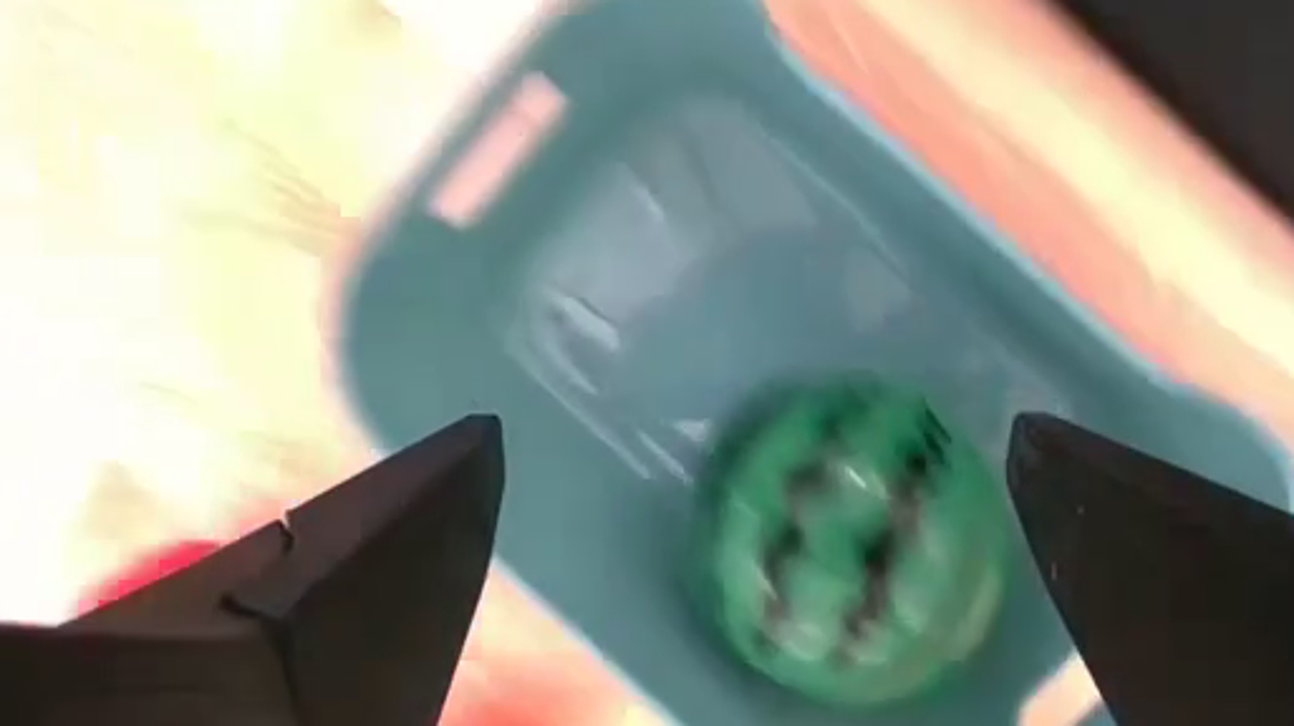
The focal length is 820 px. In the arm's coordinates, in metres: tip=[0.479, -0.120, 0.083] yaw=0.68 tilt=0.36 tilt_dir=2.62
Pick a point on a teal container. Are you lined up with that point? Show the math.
Teal container: pixel (664, 243)
Spot straight below the gripper: (783, 392)
Gap right in the image ≈ -0.028 m
Gap up in the image ≈ 0.035 m
Image right, in the arm's axes = (cos(yaw), sin(yaw)) = (cos(0.68), sin(0.68)) = (0.778, 0.629)
Image up, in the arm's axes = (-sin(yaw), cos(yaw)) = (-0.629, 0.778)
Move = gap right × image right + gap up × image up = -0.028 × (0.778, 0.629) + 0.035 × (-0.629, 0.778) = (-0.044, 0.010) m
New position = tip + move = (0.479, -0.120) + (-0.044, 0.010) = (0.435, -0.110) m
Length of the move = √((-0.044)² + 0.010²) = 0.045 m
Lined up (within 0.02 m)? 0.045 ≥ 0.02, so no
